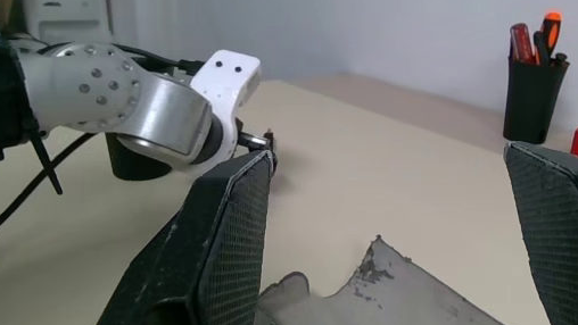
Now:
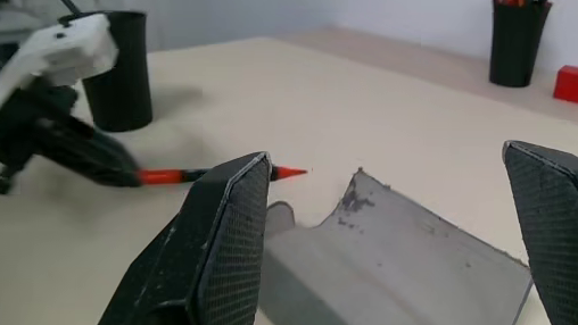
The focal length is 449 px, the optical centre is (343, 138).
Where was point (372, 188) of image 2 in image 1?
[391, 258]
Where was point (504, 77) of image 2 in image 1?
[519, 133]
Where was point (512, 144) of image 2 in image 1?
on the gripper
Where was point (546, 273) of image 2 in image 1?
on the gripper
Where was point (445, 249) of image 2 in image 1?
out of view
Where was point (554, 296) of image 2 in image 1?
on the gripper
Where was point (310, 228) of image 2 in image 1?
[324, 298]
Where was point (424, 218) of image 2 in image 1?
[448, 298]
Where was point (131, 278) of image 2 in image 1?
on the gripper
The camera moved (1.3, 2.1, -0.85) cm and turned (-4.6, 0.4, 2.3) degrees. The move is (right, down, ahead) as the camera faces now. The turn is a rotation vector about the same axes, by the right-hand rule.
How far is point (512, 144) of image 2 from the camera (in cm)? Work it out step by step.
Same point in image 1: it moves with the camera, so can't triangulate
Estimated depth ≈ 9.9 cm
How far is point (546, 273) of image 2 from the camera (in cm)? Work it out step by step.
Same point in image 1: it moves with the camera, so can't triangulate
Estimated depth ≈ 8.2 cm
